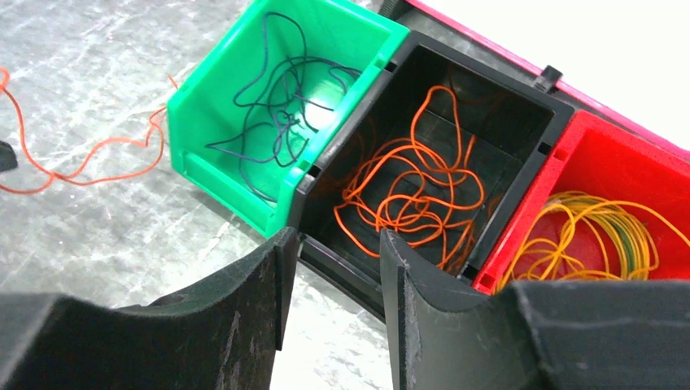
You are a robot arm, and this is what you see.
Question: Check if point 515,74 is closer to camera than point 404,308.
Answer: no

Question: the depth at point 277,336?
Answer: about 111 millimetres

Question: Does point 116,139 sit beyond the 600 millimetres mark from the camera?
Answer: no

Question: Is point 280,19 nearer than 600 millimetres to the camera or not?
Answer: yes

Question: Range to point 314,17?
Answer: about 289 millimetres

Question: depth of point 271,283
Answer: about 103 millimetres

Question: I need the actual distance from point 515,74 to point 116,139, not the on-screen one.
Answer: about 385 millimetres

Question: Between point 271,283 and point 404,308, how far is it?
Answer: about 42 millimetres

